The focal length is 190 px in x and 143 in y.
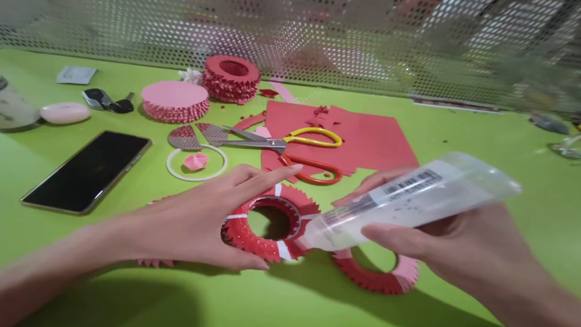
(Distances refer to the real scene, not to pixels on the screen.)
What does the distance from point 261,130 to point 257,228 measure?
0.761ft

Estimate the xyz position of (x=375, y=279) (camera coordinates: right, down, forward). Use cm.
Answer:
(9.8, 17.8, 22.0)

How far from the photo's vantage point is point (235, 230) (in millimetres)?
166

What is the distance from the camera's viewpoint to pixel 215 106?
1.264 feet

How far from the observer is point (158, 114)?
0.297 meters

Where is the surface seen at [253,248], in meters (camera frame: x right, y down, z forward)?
(-0.033, 0.104, 0.160)

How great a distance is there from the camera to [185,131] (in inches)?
13.38

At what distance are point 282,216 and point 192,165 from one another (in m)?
0.158

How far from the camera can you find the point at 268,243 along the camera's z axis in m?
0.168

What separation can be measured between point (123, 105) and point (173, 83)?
0.337 ft

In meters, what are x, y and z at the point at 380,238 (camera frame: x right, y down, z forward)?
(0.056, 0.064, 0.125)

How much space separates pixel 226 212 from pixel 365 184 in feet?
0.381

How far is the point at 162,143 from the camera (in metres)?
0.277

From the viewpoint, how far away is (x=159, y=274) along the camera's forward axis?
0.495ft

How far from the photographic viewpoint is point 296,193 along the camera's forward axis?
0.220m

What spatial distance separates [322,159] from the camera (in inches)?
13.46
